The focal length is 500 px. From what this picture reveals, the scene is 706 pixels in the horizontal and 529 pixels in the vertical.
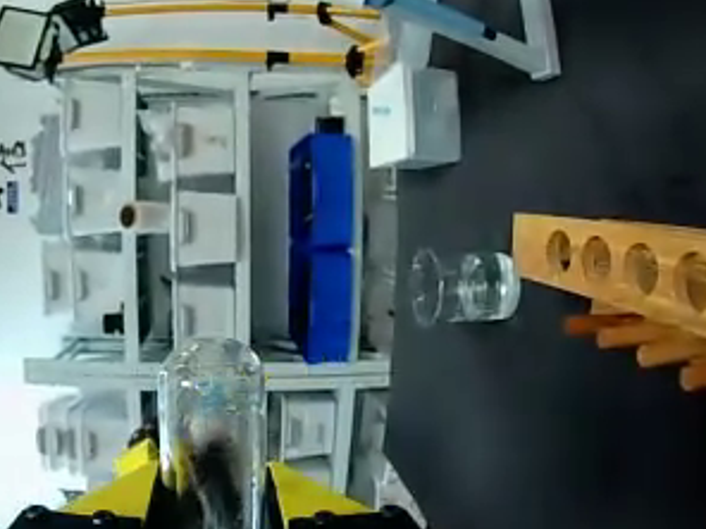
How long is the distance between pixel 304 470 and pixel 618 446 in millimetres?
1921

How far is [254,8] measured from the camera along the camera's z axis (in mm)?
1784

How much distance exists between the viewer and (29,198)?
202.6 centimetres

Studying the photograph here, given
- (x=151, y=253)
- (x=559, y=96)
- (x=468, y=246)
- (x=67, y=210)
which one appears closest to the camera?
(x=559, y=96)

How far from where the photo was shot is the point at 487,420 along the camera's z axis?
46.2cm

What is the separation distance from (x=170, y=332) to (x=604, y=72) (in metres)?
2.134

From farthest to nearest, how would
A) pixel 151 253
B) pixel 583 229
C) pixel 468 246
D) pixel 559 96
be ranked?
pixel 151 253, pixel 468 246, pixel 559 96, pixel 583 229

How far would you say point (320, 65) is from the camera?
1.697m

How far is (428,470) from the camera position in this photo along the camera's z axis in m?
0.590

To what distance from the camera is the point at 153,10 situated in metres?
1.706

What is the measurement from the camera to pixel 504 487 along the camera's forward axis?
1.370 ft

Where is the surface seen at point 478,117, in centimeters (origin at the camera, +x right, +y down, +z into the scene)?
(13.1, -14.4, 48.1)

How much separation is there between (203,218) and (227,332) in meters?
0.454

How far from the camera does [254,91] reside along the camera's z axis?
2.186 m

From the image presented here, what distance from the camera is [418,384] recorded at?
0.643 metres

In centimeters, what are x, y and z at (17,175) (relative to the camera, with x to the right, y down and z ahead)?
(-157.3, -45.9, 199.8)

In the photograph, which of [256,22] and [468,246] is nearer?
[468,246]

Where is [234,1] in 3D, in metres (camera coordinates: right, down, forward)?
(-0.413, -1.063, 1.786)

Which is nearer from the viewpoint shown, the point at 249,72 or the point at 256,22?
the point at 249,72

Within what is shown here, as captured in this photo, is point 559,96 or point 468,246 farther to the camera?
point 468,246

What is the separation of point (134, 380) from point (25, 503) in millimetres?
1389

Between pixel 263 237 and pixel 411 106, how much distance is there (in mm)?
1908

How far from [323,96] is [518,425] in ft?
6.896
